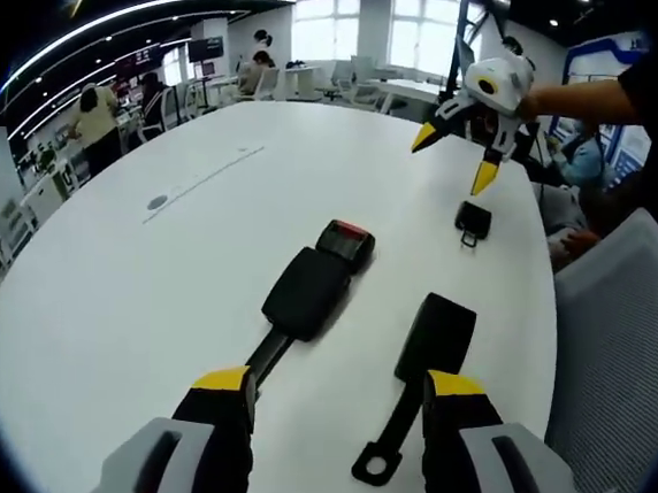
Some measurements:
Input: Quick one: depth of the spot at pixel x=181, y=239? Round it.
Output: 28 cm
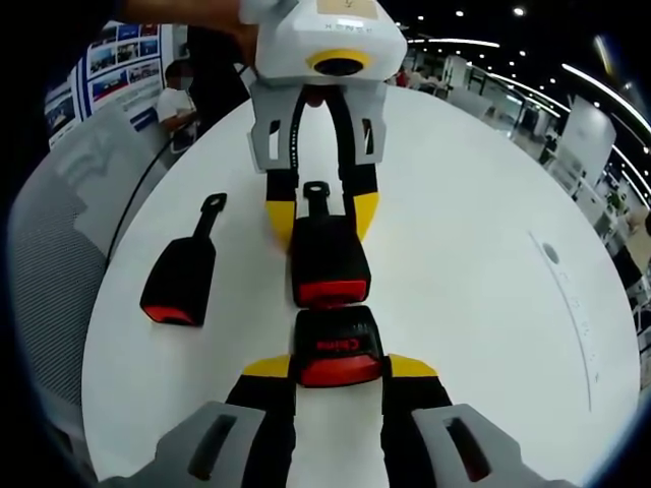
Input: Quick one: depth of the spot at pixel x=374, y=155? Round it.
Output: 15 cm
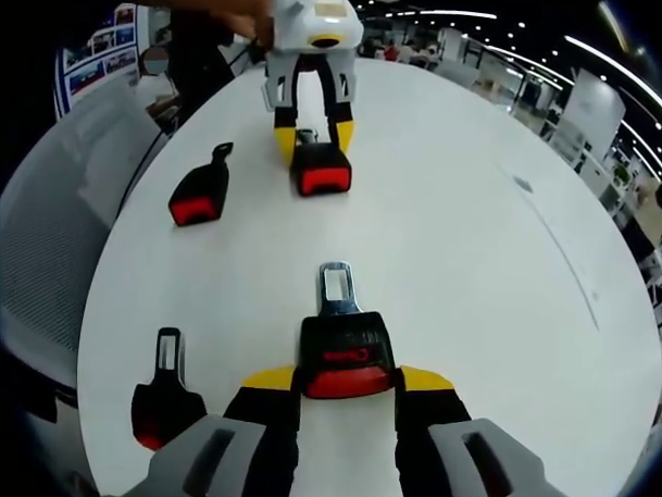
Input: Quick one: depth of the spot at pixel x=220, y=219? Round it.
Output: 20 cm
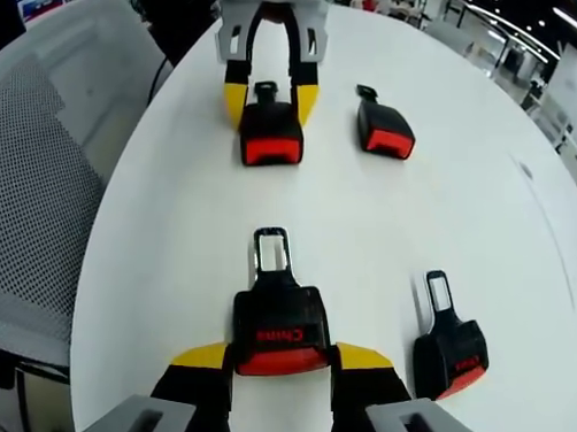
Input: Quick one: depth of the spot at pixel x=418, y=275? Round it.
Output: 16 cm
